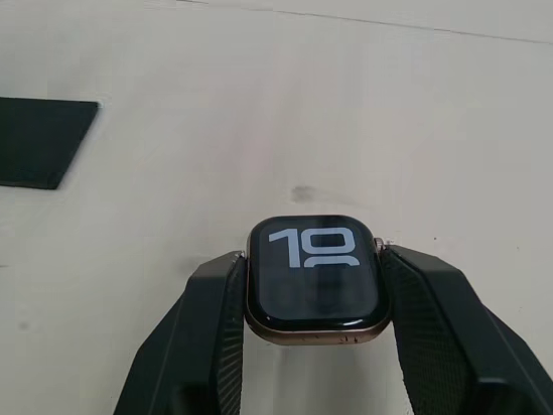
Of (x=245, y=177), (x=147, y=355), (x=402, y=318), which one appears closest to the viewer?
(x=147, y=355)

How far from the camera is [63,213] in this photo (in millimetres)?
159

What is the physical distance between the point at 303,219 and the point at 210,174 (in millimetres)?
75

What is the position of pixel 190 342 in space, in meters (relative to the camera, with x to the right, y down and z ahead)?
(-0.014, 0.022, 0.063)

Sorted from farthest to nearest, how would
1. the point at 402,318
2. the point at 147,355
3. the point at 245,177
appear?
the point at 245,177 → the point at 402,318 → the point at 147,355

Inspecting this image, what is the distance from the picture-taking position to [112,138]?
18.7 cm

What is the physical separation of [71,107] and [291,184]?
0.120 metres

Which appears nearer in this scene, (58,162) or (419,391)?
(419,391)

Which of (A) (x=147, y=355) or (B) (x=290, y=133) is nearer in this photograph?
(A) (x=147, y=355)

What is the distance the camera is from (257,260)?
0.324ft

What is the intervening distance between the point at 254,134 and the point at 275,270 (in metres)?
0.105

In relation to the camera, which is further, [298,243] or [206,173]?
[206,173]

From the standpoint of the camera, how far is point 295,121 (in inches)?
7.64

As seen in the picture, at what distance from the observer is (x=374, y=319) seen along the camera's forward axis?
3.46 inches

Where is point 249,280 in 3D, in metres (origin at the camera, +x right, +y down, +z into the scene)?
(-0.007, 0.018, 0.096)

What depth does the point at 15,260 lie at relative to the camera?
144 mm

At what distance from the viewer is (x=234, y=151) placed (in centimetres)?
18.0

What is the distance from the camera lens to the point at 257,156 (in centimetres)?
17.9

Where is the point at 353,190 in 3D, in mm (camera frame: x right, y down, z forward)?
(32, -7, 166)

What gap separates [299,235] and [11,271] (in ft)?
0.359

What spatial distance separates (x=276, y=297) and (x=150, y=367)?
36 mm

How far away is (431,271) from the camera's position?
0.248 ft
